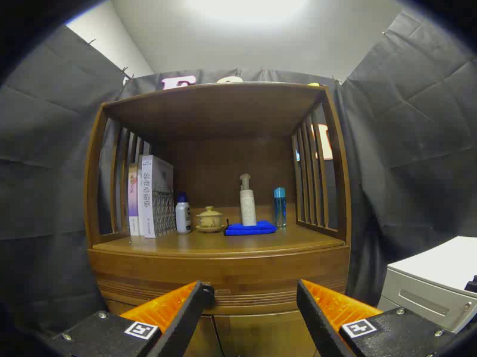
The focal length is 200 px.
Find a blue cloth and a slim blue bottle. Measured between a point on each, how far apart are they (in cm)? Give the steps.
Blue cloth: pixel (236, 229), depth ≈ 50.4 cm
Slim blue bottle: pixel (279, 192), depth ≈ 58.5 cm
Difference in the image plane ≈ 17.0 cm
Depth difference = 58.5 - 50.4 = 8.1 cm
Straight-line distance = sqrt(difference in the image plane^2 + depth difference^2) = sqrt(17.0^2 + 8.1^2) = 18.8 cm
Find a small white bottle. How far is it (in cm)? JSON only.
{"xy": [181, 209], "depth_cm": 53.3}
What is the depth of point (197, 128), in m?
0.560
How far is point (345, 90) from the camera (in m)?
1.225
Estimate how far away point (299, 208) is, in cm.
64.8
